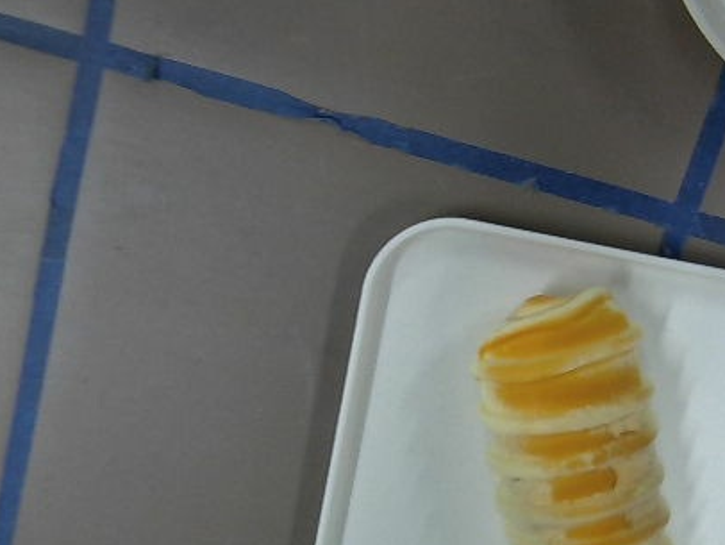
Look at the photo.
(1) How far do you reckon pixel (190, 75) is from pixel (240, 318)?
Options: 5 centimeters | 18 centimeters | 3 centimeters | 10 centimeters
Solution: 10 centimeters
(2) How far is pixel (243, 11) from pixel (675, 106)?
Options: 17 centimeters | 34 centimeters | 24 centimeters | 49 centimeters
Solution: 17 centimeters
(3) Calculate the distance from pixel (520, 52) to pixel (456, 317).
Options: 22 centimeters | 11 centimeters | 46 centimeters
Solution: 11 centimeters
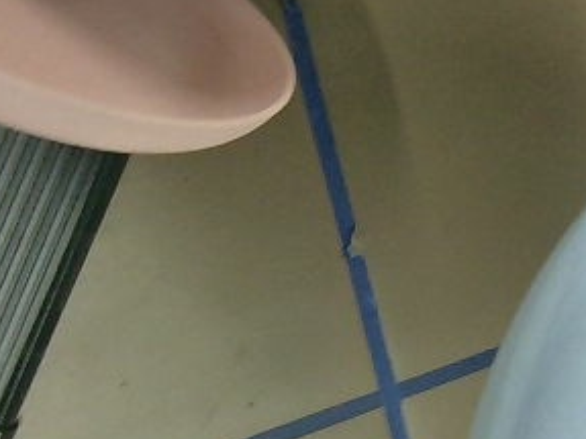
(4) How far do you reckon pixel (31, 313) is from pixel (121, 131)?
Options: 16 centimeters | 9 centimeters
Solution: 16 centimeters
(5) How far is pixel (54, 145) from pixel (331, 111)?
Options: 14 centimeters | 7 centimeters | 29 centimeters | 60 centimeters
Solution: 14 centimeters
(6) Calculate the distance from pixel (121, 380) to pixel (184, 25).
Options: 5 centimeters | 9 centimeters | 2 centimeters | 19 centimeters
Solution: 19 centimeters
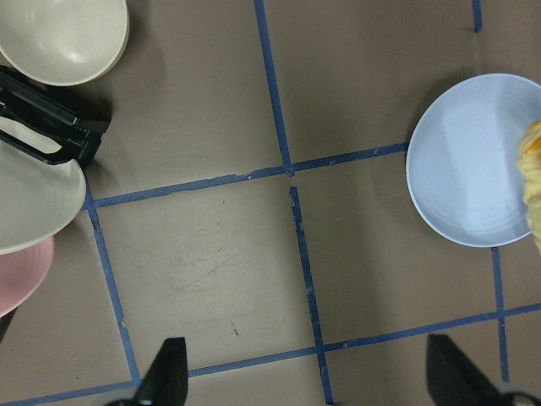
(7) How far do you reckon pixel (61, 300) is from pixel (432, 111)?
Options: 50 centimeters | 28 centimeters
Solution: 50 centimeters
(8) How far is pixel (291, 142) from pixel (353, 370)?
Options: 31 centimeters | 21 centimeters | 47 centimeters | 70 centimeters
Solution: 31 centimeters
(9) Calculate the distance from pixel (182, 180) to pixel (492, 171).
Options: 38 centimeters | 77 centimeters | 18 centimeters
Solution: 38 centimeters
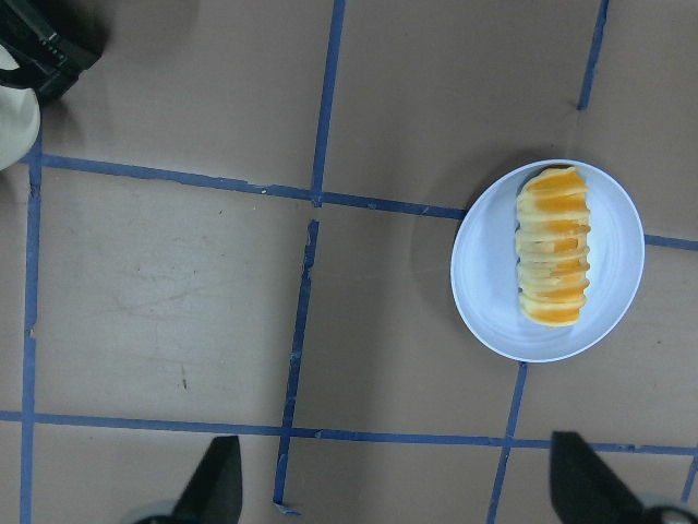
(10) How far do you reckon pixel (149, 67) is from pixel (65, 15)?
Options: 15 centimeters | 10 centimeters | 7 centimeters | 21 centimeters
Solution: 7 centimeters
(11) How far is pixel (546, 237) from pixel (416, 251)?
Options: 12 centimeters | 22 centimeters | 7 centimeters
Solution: 12 centimeters
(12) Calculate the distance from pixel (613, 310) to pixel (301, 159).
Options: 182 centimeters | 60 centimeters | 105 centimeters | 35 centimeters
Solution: 35 centimeters
